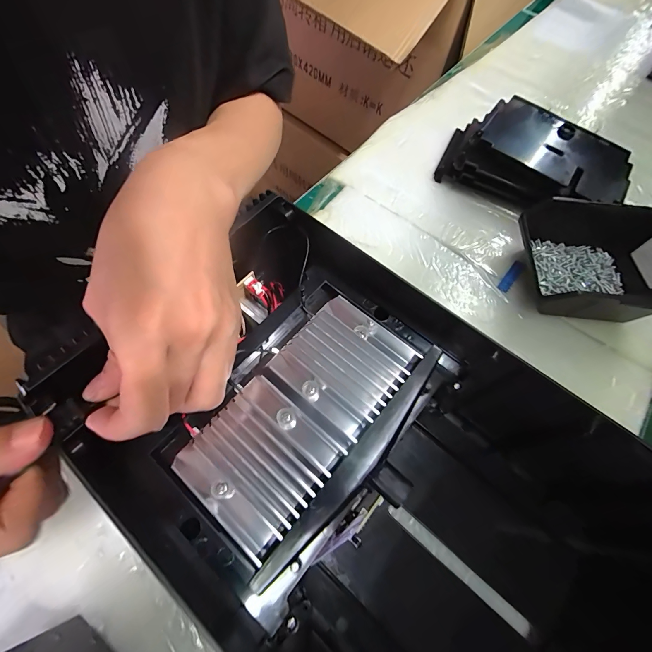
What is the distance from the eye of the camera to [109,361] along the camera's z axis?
173 millimetres

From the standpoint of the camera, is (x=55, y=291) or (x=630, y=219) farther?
(x=630, y=219)

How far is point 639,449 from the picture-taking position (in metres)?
0.17

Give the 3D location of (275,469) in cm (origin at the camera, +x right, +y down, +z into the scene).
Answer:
(-2.9, 8.4, 19.2)

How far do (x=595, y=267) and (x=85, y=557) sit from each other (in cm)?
54.8

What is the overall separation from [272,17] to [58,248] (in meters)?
0.24

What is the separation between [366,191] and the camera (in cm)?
42.4

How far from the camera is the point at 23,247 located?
22.1cm

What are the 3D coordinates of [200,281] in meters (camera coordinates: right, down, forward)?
(-0.060, -0.021, 0.156)

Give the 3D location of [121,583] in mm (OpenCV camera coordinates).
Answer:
(-149, 188, 240)

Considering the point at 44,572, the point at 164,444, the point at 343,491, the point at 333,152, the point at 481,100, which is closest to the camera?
the point at 343,491

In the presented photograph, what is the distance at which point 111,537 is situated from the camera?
0.25 metres

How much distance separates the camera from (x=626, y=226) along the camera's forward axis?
0.35 meters

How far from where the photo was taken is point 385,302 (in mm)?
230

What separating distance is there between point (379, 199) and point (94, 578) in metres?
0.46

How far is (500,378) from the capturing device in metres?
0.21

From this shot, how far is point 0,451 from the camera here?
151 millimetres

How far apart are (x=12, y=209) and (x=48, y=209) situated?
0.054 ft

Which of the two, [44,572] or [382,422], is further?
[44,572]

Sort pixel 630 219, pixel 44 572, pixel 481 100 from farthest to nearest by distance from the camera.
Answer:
pixel 481 100, pixel 630 219, pixel 44 572

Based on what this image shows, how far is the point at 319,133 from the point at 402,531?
905 mm

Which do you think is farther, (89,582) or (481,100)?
(481,100)

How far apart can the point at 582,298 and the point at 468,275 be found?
0.11m
